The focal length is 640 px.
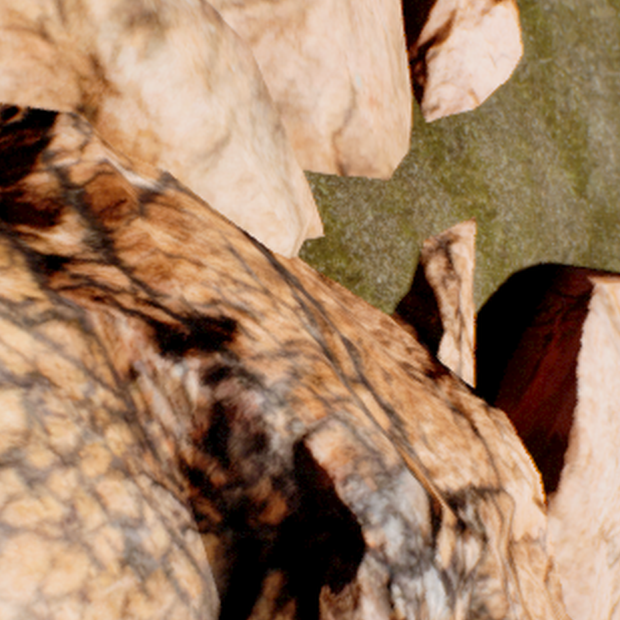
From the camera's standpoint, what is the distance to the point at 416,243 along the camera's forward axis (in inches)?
353

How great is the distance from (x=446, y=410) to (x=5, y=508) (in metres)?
4.67

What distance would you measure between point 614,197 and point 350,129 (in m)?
6.09

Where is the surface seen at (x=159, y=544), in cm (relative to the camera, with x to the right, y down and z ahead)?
(-83, 131, 342)

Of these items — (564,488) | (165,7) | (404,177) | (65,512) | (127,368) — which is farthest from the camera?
(404,177)

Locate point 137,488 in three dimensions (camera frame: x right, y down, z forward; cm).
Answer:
(-99, 104, 357)

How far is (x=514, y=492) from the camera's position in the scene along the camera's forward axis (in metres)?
6.31

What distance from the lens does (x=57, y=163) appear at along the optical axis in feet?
16.1

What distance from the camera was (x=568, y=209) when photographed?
37.4 feet

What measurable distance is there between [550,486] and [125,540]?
266 inches

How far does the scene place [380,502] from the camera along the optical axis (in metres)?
3.91

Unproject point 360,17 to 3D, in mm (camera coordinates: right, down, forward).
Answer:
(630, -3708, 8690)

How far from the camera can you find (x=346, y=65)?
846cm

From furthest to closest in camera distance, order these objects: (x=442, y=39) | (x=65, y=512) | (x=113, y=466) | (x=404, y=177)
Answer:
(x=442, y=39) → (x=404, y=177) → (x=113, y=466) → (x=65, y=512)

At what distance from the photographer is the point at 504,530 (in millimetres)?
5677

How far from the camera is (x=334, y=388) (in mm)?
4384

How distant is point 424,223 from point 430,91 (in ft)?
7.21

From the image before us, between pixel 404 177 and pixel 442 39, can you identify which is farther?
pixel 442 39

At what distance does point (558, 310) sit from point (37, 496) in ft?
28.8

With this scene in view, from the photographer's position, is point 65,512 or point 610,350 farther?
point 610,350

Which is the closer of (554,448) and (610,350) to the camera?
(554,448)

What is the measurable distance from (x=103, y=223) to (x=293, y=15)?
15.2ft

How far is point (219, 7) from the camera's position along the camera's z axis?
7.61 meters
